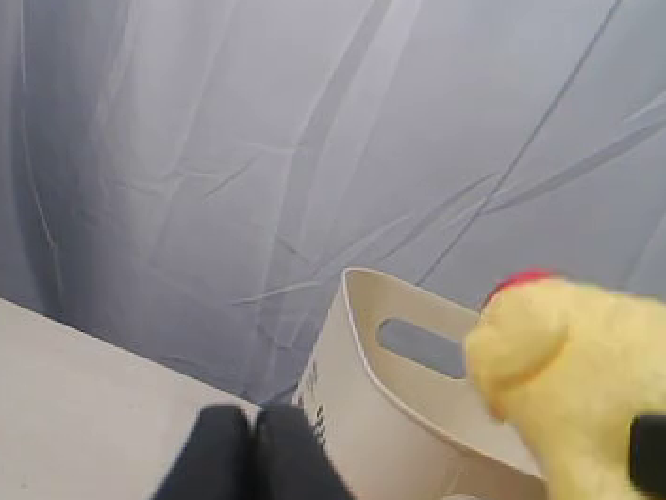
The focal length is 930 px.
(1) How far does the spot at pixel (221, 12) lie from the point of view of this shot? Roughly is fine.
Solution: It's roughly 79 centimetres from the lens.
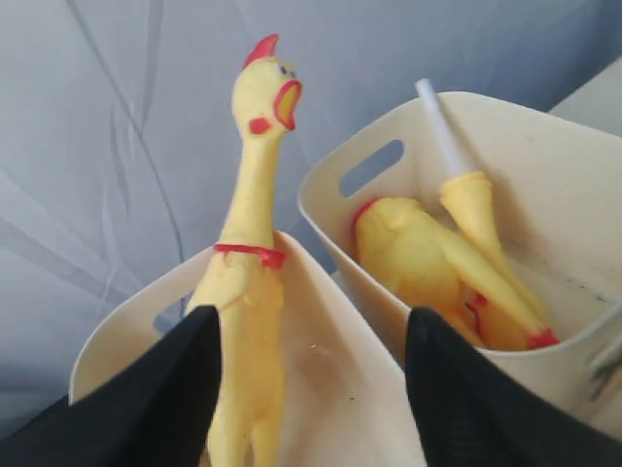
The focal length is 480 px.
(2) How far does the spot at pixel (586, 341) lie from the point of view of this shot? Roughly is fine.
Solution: It's roughly 23 centimetres from the lens.
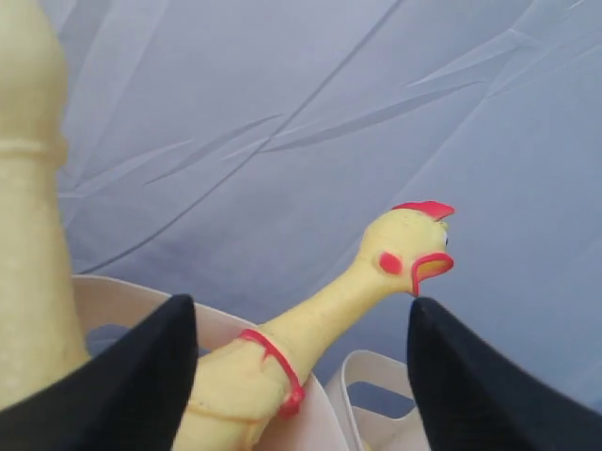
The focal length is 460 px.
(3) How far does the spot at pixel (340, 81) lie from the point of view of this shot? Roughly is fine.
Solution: It's roughly 38 centimetres from the lens.
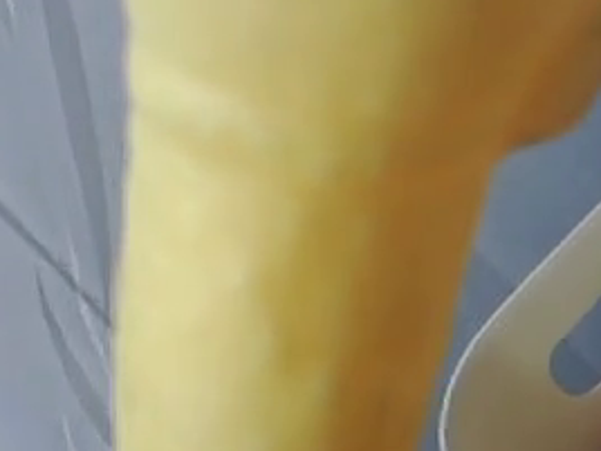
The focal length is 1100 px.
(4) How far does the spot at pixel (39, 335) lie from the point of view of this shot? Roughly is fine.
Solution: It's roughly 50 centimetres from the lens.
